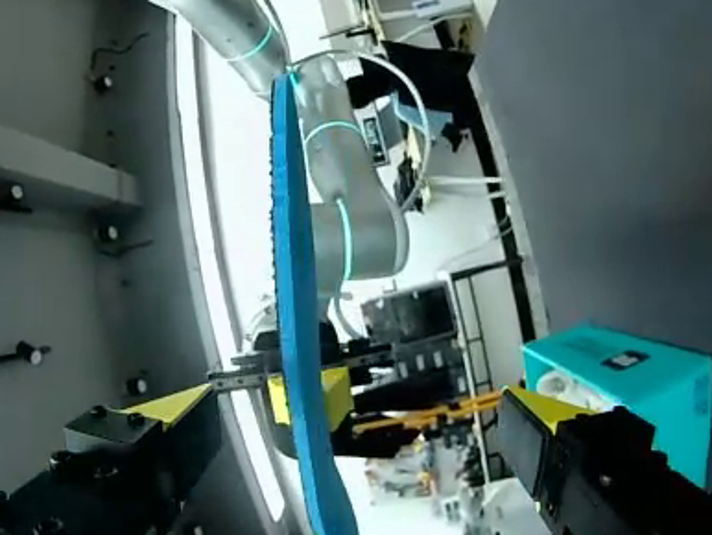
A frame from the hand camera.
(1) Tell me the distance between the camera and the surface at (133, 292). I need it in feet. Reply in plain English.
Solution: Approximately 9.7 feet.
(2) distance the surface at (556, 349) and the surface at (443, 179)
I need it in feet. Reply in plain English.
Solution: It comes to 7.4 feet.
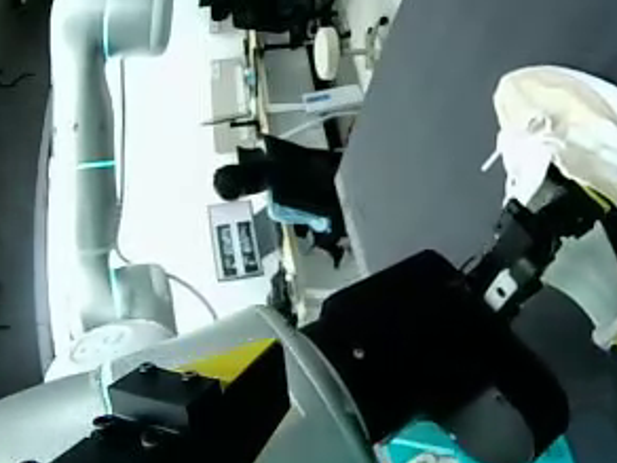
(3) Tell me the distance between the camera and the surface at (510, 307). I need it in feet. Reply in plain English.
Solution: Approximately 0.6 feet.
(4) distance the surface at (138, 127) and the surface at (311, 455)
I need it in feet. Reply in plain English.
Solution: It comes to 13.1 feet.
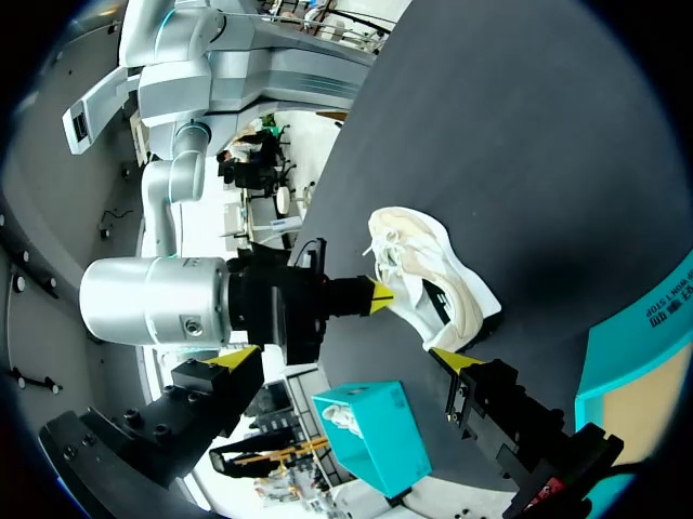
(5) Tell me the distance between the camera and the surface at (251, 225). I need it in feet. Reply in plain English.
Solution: Approximately 10.6 feet.
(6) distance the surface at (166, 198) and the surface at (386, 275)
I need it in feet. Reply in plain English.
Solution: It comes to 1.8 feet.
